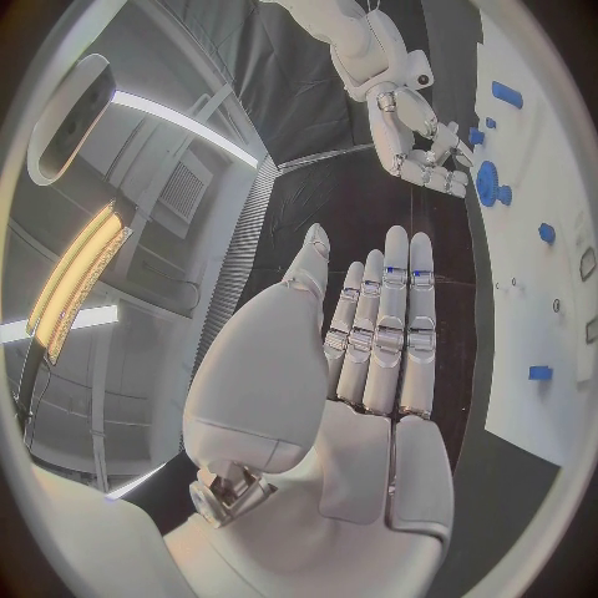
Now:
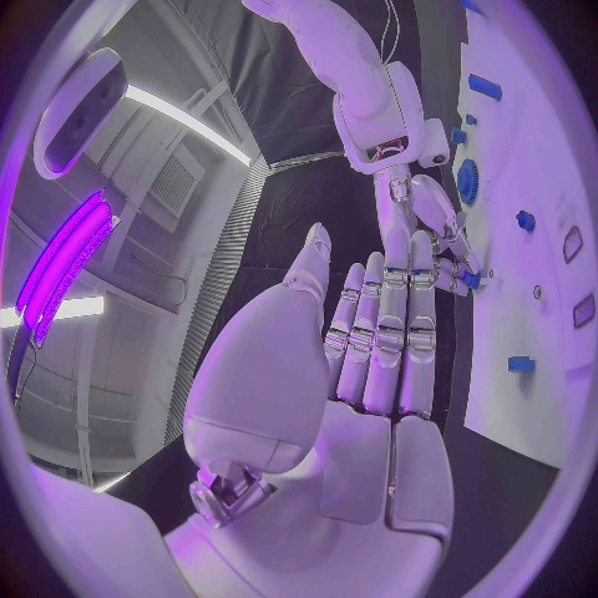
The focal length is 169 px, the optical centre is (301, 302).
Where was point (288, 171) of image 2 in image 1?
[297, 171]
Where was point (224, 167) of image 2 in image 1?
[232, 170]
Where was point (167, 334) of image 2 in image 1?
[181, 338]
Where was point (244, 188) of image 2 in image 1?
[253, 191]
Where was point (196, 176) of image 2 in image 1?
[204, 181]
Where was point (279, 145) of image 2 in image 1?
[287, 145]
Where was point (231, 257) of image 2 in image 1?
[243, 260]
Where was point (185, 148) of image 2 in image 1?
[192, 154]
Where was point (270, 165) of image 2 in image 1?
[279, 165]
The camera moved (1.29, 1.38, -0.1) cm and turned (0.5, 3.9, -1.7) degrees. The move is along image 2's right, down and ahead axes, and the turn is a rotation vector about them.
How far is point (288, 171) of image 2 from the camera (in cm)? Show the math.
Same point in image 1: (297, 171)
Lens distortion: too large to triangulate
Depth by eye: about 118.0 cm
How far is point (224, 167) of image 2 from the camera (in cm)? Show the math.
Same point in image 1: (232, 170)
Lens distortion: too large to triangulate
Depth by eye: about 194.0 cm
